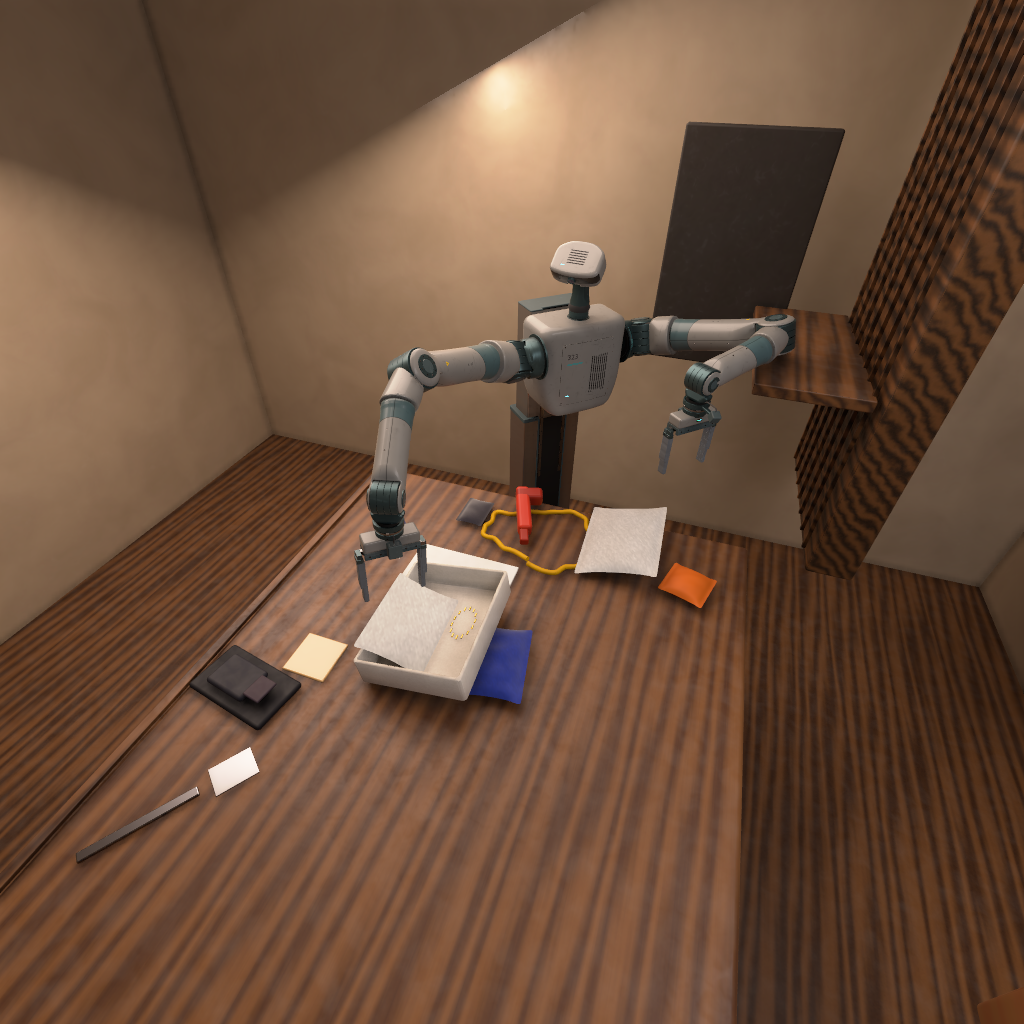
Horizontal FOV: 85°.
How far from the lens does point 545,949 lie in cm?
97.0

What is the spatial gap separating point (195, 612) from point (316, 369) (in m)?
1.492

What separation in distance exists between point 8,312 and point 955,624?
413.1 cm

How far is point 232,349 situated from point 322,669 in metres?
2.501

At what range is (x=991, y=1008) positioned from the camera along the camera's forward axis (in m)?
0.885

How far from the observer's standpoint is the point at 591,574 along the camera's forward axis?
5.487 ft

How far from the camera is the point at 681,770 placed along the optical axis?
3.992 feet

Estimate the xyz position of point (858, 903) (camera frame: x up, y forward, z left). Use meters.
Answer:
(-1.176, 1.670, -1.041)

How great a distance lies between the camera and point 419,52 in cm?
211.4

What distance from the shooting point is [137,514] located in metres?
2.836

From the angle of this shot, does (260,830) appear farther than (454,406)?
No

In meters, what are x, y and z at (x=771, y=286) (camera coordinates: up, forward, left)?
(0.770, 1.899, -0.886)

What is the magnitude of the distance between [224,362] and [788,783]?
3383 millimetres

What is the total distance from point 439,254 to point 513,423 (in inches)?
40.25

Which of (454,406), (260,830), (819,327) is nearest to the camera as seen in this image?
(260,830)

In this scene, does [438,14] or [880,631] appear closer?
[438,14]

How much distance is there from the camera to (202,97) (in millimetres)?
2486

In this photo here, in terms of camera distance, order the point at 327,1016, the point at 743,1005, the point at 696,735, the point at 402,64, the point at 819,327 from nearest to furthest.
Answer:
1. the point at 327,1016
2. the point at 696,735
3. the point at 743,1005
4. the point at 819,327
5. the point at 402,64

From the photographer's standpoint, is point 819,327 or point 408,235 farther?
point 408,235

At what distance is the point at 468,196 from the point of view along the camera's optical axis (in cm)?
237.0

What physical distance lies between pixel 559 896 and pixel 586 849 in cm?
9.8

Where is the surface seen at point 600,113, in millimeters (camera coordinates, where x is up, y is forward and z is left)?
(1465, 2044, -325)

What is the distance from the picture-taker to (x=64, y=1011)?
90.0 centimetres
